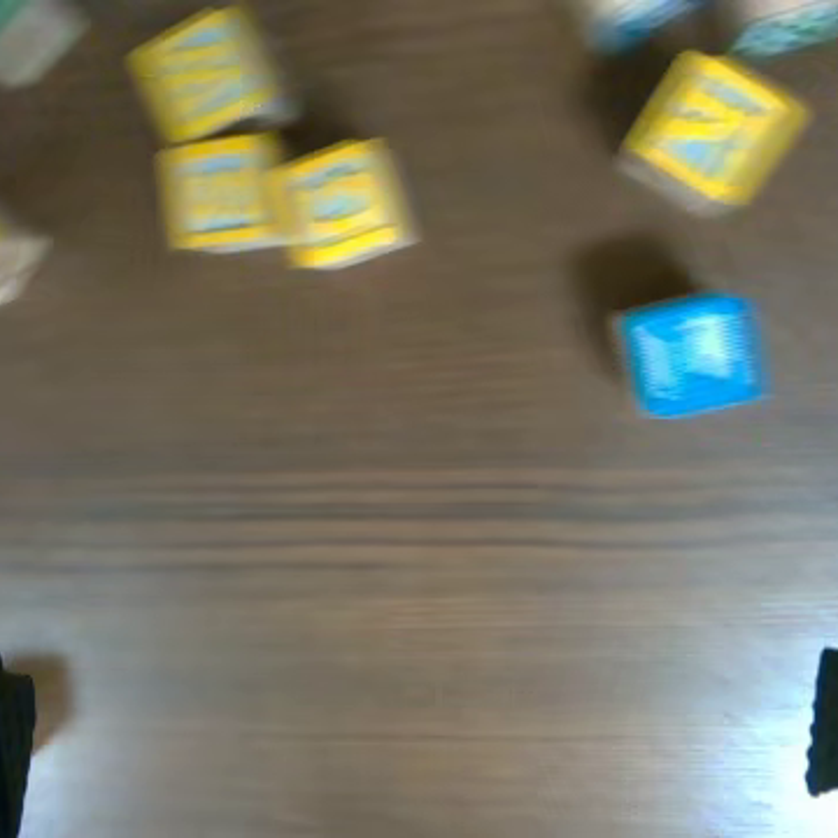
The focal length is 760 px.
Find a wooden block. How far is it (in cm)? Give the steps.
Position in the image: (338, 194)
Edges: (324, 151), (358, 262)
Size in pixels = √((358 − 324)² + (262 − 151)²) = 116 px
True size ≈ 3.4 cm
Depth = focal length × true size / size in pixels = 760 × 3.4 / 116 = 22.3 cm
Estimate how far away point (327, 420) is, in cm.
26.9
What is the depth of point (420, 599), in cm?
27.3
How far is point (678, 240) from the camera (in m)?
0.241
